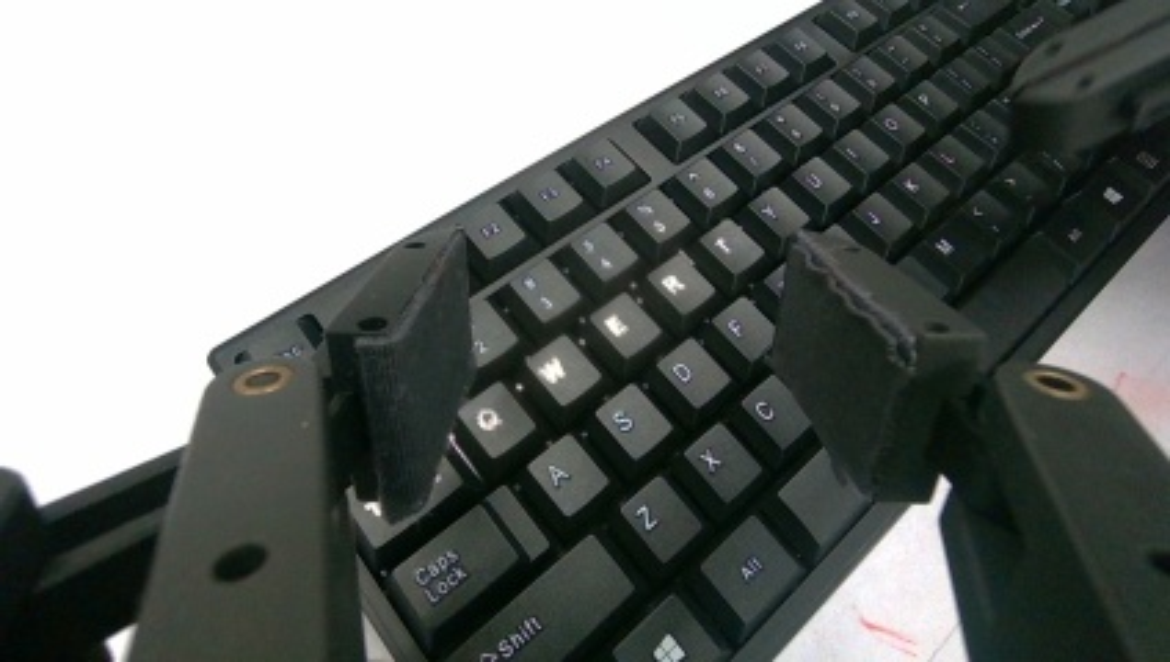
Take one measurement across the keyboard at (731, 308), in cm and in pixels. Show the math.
True size ≈ 13.1 cm
Opposite edges: (622, 116), (868, 548)
Size in pixels = √((868 - 622)² + (548 - 116)²) = 497 px
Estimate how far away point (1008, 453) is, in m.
0.06
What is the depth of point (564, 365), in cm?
13.8
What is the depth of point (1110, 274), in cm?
17.2
